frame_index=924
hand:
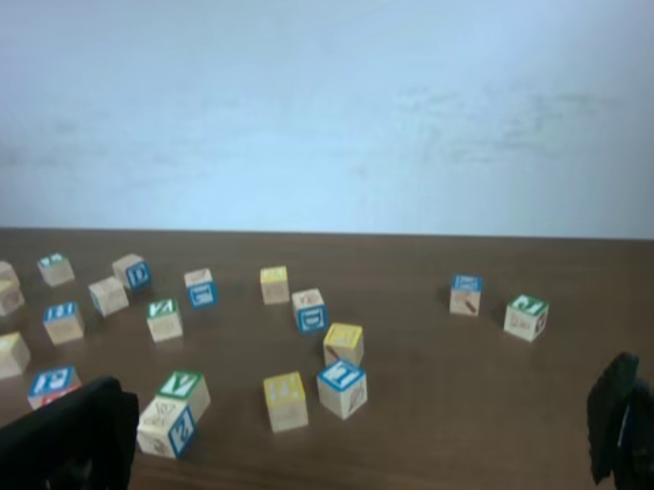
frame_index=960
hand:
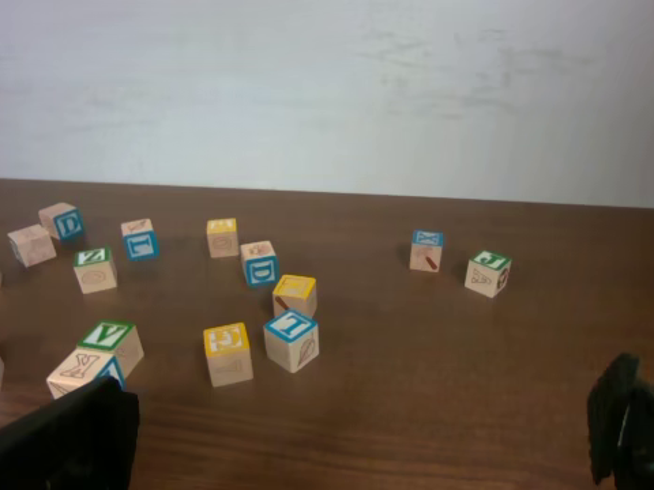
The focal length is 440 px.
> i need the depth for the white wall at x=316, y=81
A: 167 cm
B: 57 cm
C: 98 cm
B
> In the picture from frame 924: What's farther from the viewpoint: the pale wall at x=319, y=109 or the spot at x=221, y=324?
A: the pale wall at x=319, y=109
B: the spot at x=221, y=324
A
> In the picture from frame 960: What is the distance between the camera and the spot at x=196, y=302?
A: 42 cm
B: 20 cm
A
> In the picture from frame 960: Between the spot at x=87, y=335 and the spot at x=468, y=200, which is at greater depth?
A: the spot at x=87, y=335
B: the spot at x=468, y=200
B
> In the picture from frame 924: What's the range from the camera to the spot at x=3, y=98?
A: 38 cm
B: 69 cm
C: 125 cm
B
